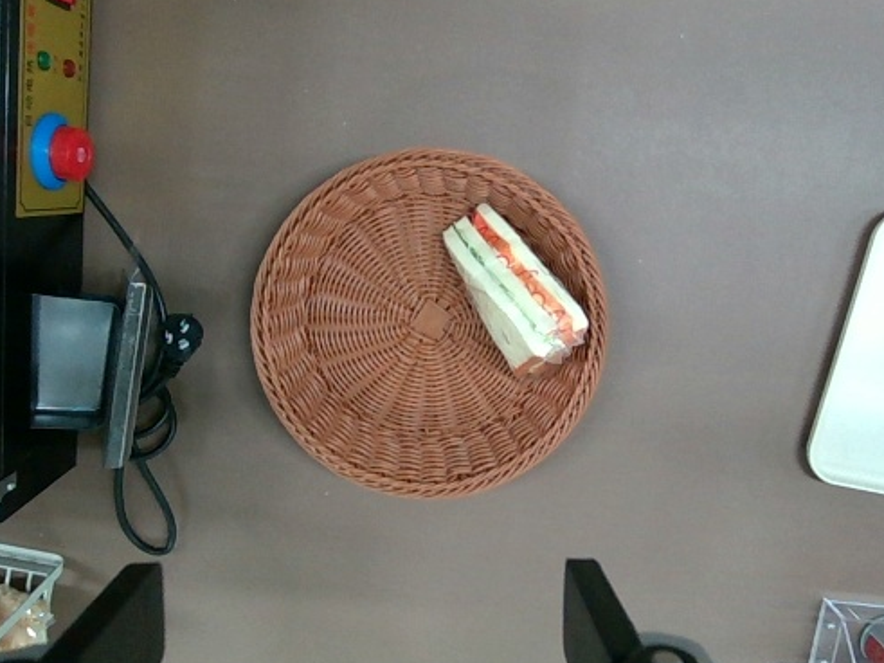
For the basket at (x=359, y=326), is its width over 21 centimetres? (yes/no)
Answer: yes
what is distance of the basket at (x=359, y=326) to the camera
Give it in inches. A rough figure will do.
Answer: 24
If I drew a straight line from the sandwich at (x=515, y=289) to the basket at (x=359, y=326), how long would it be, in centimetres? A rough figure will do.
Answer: 16
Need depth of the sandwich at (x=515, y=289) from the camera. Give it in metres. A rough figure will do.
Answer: 0.52
